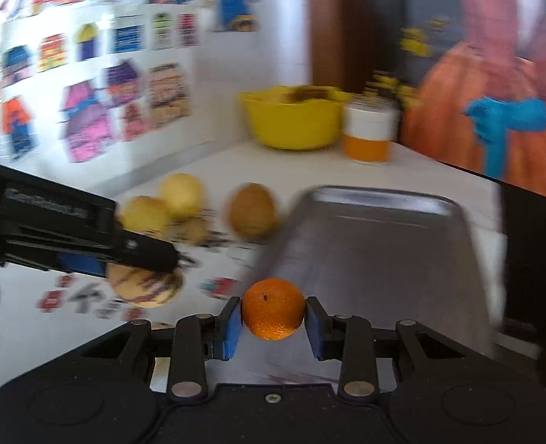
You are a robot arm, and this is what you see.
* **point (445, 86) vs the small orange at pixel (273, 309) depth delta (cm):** 48
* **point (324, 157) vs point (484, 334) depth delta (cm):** 34
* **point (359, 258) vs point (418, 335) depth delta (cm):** 19
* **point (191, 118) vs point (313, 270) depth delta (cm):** 21
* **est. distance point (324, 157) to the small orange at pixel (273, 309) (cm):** 41
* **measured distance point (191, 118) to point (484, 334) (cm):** 50
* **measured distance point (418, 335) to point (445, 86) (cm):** 76
